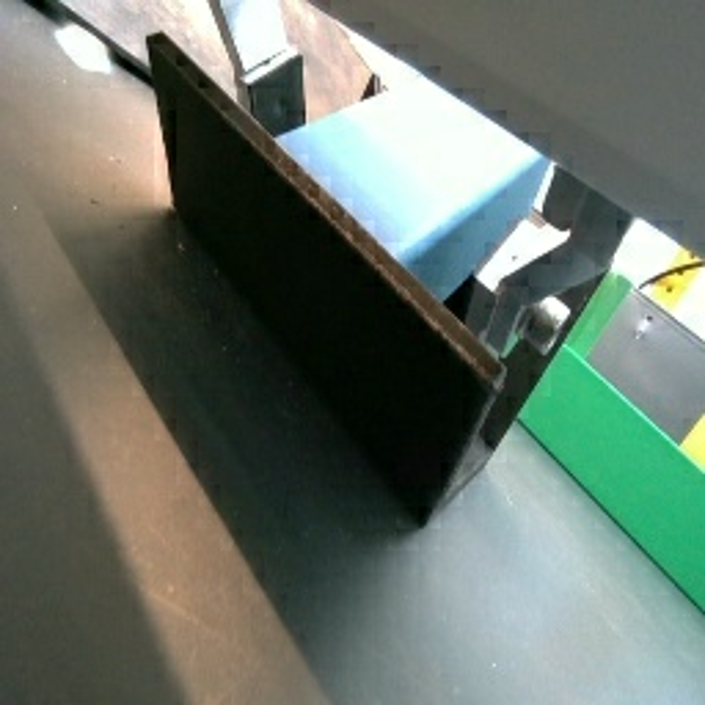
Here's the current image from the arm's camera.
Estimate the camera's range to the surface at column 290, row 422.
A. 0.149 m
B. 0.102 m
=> B
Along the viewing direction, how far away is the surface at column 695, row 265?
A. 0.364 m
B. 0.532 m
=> B
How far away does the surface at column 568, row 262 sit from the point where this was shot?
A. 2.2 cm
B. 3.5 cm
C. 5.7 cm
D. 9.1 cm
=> D
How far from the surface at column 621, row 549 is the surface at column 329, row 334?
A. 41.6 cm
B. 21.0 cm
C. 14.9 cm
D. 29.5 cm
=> B
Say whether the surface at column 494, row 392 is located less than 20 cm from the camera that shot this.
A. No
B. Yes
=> B
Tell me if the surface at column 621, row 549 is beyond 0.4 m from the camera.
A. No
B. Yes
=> A
